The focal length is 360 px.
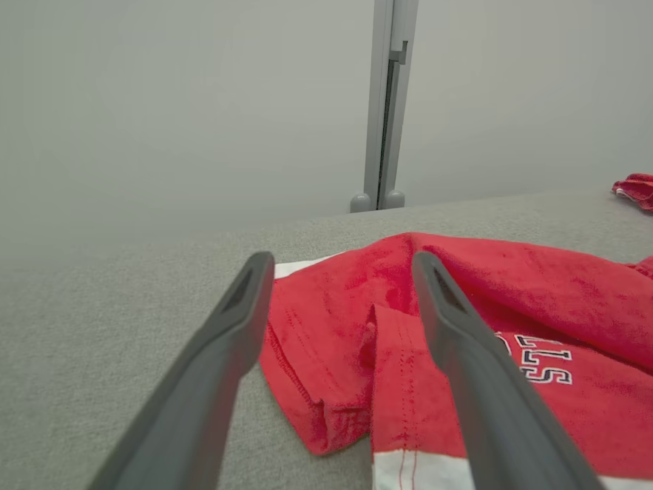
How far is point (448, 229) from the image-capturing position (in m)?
0.348

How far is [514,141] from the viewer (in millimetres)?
692

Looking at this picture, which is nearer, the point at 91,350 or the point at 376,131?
the point at 91,350

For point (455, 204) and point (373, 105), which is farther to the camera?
point (373, 105)

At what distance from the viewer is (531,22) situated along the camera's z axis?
1.867 feet

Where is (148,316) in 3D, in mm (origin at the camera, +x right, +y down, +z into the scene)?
(-123, 49, 259)

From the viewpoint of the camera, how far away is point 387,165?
2.244 feet

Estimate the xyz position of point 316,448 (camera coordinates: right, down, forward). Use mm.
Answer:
(-4, 95, 170)

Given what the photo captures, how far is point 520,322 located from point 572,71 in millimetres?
660

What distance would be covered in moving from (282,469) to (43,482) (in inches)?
4.30

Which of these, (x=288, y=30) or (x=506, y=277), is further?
(x=288, y=30)

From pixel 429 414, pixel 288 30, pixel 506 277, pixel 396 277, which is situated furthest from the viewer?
pixel 288 30

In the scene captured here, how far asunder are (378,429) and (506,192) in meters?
0.737

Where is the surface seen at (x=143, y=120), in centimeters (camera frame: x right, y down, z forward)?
(-27.2, -18.6, 55.1)

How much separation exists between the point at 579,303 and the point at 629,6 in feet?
2.388

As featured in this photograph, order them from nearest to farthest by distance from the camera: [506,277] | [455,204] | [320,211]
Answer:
[506,277] < [455,204] < [320,211]

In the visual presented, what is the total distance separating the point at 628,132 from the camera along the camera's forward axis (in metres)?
0.733

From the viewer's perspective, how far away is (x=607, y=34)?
602 mm

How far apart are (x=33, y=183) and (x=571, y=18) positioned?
3.017ft

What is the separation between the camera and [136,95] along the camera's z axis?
531 mm

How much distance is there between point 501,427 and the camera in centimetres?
5.9

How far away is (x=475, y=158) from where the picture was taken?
2.289 ft

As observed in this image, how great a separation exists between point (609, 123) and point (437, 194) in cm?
40.4
